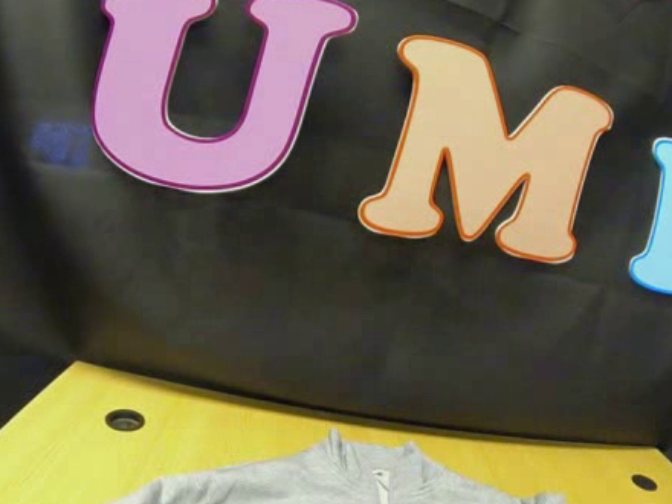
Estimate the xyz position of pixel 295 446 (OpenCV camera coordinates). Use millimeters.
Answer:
(-56, 300, 615)

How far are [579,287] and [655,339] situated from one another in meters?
0.21

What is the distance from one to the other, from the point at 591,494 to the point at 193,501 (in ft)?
1.92

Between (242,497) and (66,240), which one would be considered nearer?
(242,497)

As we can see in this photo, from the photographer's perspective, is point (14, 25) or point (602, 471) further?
point (602, 471)

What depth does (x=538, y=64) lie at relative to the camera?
0.58m

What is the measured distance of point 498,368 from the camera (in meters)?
0.70

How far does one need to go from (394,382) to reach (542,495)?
0.29m

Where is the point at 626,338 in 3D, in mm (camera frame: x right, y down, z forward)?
(482, 143, 693)

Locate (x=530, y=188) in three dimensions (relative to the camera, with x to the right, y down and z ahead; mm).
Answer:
(262, -105, 624)

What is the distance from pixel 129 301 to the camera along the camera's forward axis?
0.65m

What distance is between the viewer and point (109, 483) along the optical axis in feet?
1.48

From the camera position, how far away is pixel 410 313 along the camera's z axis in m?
0.67

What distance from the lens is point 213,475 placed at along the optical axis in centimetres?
46.3

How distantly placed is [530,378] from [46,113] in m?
0.84

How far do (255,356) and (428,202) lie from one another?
344mm

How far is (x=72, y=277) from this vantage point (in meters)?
0.63

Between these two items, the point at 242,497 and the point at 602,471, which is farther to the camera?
the point at 602,471

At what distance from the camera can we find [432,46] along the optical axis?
1.852 ft

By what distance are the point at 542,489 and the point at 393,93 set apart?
2.155 ft

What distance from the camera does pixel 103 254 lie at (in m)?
0.62
